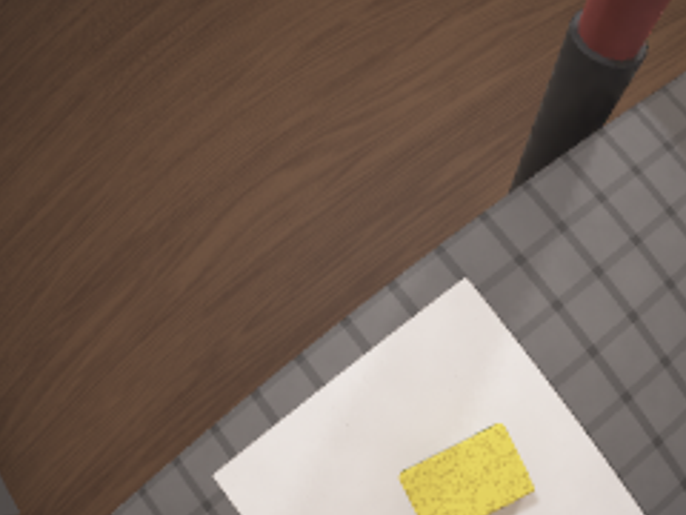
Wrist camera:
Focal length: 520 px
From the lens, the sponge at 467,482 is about 38.3 cm away.
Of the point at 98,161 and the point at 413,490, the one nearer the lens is the point at 413,490.
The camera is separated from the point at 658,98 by 47.5 cm.
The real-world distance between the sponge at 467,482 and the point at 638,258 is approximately 26.3 cm.
